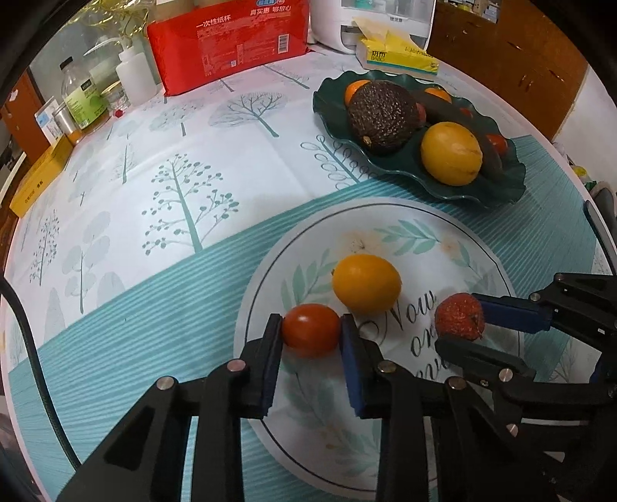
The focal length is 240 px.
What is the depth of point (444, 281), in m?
0.14
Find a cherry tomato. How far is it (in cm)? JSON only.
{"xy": [310, 330], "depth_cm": 10.3}
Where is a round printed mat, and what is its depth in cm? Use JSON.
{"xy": [443, 247], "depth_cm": 14.8}
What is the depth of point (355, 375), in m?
0.08
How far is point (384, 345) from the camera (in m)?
0.12
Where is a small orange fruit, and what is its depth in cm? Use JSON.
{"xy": [366, 283], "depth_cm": 11.1}
